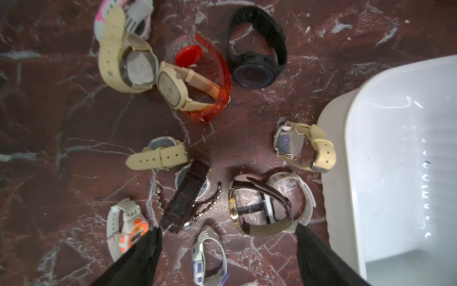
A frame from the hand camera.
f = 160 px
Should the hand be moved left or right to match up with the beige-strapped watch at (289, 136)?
Right.

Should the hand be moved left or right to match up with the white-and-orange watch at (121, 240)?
Left.

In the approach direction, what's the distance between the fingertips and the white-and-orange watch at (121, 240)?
1.6 inches.

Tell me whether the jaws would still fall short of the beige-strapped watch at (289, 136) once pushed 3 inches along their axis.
Yep.

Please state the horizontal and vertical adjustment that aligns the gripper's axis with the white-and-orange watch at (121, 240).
4.3 inches to the left, 2.7 inches down.

